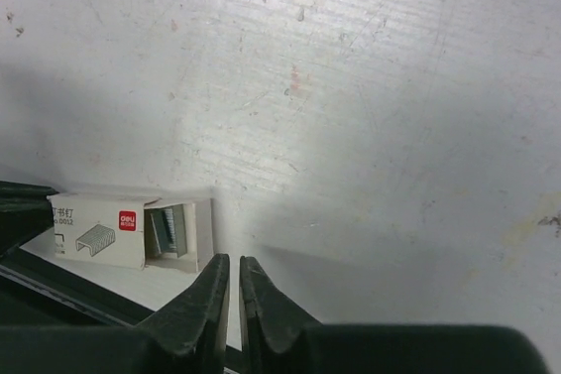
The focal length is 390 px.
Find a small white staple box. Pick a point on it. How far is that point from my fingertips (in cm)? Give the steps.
Where the fingertips would meet: at (234, 263), depth ≈ 14.9 cm
Small white staple box: at (135, 232), depth ≈ 16.9 cm
Ahead = object depth - fingertip depth = 16.9 - 14.9 = 2.0 cm
Right of the fingertips ≈ -4.3 cm
Down from the fingertips ≈ -1.1 cm
Distance = √(ahead² + right² + down²) = √(2.0² + (-4.3)² + (-1.1)²) = 4.9 cm
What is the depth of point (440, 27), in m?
0.12
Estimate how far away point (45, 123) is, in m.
0.19
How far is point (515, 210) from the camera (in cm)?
13.3
